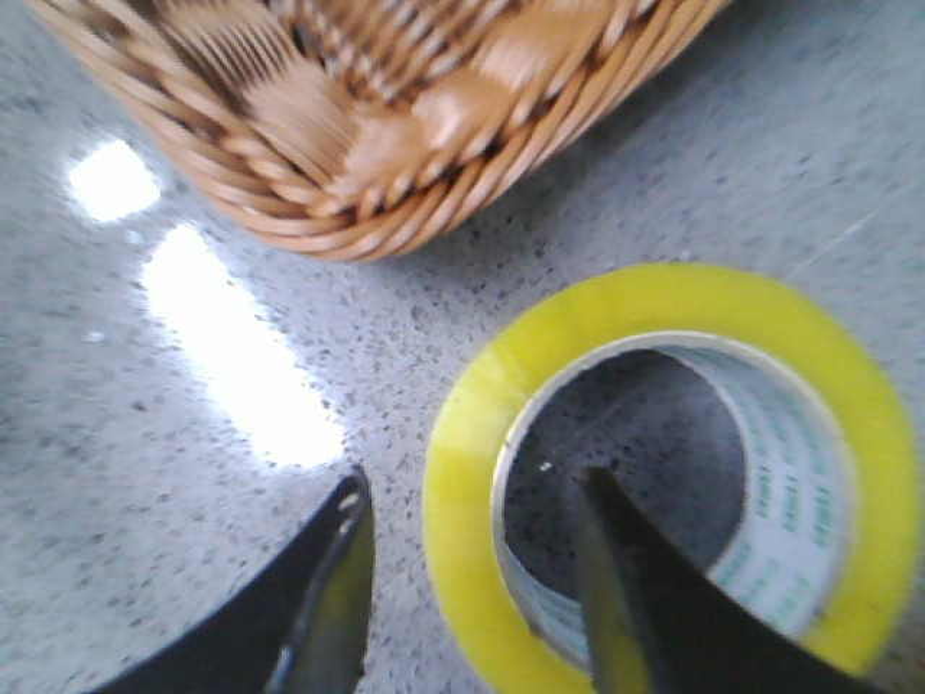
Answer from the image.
At what distance from the camera does the brown wicker basket at [349, 126] appear? Answer in a sentence. -> Seen from the camera, the brown wicker basket at [349, 126] lies at a depth of 6.6 in.
Estimate how far the brown wicker basket at [349, 126] sits to the left or right of the gripper tips. Answer in a sentence. -> Centering the tool tip on the brown wicker basket at [349, 126] calls for a sideways translation of 1.1 in to the left.
Where does the brown wicker basket at [349, 126] lie vertically with respect to the gripper's line of approach, according to the wrist camera? Answer in a sentence. -> In end-effector coordinates, the vertical delta from the gripper's pointing axis to the brown wicker basket at [349, 126] is 2.3 in up.
